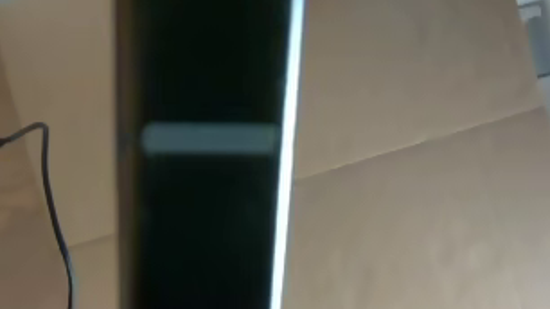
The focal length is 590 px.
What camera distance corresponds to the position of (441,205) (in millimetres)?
930

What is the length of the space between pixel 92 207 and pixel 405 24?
55.5 centimetres

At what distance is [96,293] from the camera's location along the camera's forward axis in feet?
2.885

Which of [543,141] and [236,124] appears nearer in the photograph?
[236,124]

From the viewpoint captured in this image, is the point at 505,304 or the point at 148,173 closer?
the point at 148,173

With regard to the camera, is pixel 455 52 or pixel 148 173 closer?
pixel 148 173

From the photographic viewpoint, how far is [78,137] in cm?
88.6

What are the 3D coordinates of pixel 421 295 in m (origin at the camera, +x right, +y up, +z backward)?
(0.218, -0.216, -0.928)

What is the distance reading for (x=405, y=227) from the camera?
928 millimetres

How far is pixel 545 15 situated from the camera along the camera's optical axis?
3143 mm

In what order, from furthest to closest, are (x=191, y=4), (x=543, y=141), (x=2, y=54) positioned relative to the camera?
(x=543, y=141) → (x=2, y=54) → (x=191, y=4)

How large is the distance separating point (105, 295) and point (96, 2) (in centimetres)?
46.1

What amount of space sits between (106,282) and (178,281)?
890mm

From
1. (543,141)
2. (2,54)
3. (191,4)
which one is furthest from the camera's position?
(543,141)

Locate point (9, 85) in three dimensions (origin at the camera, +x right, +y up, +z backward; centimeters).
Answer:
(-41.9, 11.0, -87.5)

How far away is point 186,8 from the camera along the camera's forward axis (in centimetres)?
4.5

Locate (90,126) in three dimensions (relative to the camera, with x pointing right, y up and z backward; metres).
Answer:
(-0.291, 0.044, -0.889)

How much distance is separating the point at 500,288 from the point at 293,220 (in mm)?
324

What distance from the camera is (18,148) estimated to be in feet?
2.681

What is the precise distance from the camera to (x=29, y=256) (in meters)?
0.731

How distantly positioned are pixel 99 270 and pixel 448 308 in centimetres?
53.8

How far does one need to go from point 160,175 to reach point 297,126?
2.870 ft

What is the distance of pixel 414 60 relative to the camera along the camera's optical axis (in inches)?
36.47
